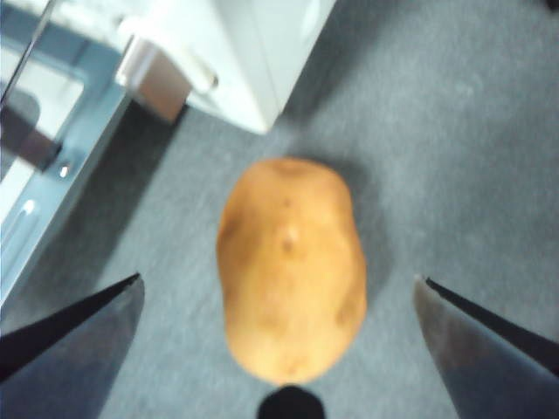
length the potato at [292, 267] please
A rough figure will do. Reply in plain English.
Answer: The longest visible dimension of the potato at [292, 267] is 90 millimetres.
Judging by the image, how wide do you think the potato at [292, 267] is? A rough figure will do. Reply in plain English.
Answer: The estimated width of the potato at [292, 267] is 58 millimetres.
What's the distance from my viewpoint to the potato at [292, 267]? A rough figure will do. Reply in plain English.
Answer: The picture puts the potato at [292, 267] at a depth of 145 millimetres.
